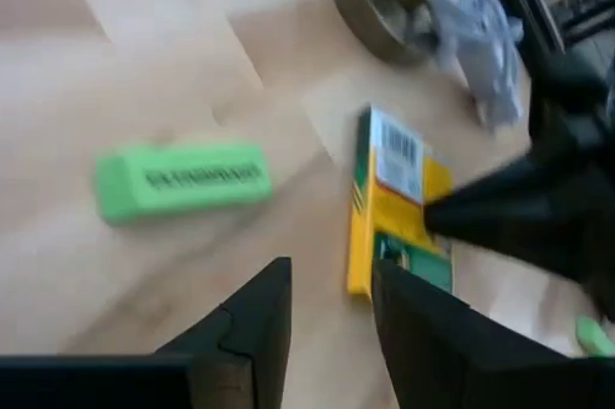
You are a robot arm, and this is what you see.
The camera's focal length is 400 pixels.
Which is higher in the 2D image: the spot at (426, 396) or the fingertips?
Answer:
In the 2D image, the fingertips appear higher than the spot at (426, 396).
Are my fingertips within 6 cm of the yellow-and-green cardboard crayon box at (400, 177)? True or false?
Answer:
false
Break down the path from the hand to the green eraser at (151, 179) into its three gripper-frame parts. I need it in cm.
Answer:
5.5 cm to the left, 2.0 cm up and 2.2 cm forward to get there.
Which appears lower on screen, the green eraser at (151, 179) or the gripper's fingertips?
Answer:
The gripper's fingertips are lower in the camera image.
